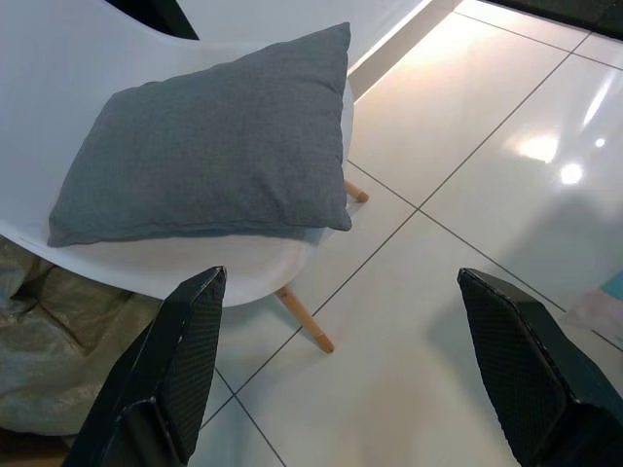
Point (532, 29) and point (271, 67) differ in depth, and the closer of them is point (271, 67).
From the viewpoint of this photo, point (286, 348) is 33 inches away.
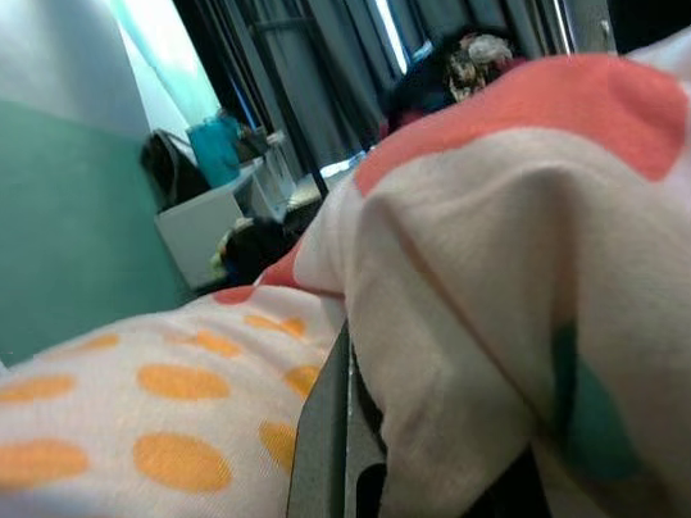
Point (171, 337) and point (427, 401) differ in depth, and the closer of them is point (427, 401).
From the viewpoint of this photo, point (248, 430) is 3 inches away.
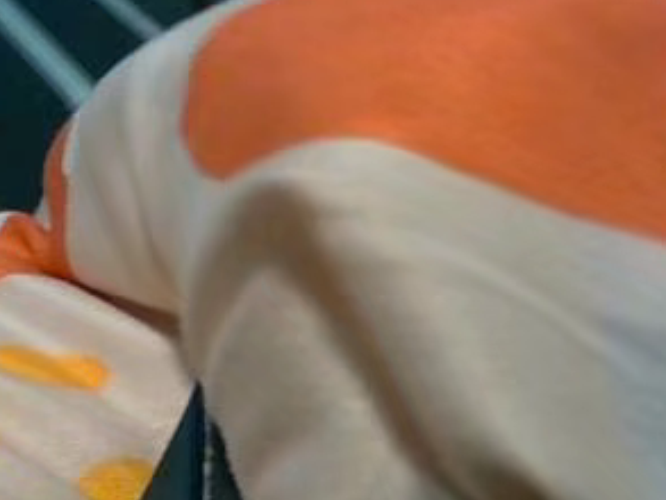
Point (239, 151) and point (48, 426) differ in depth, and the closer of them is point (239, 151).
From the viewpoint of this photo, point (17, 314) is 5 inches away.
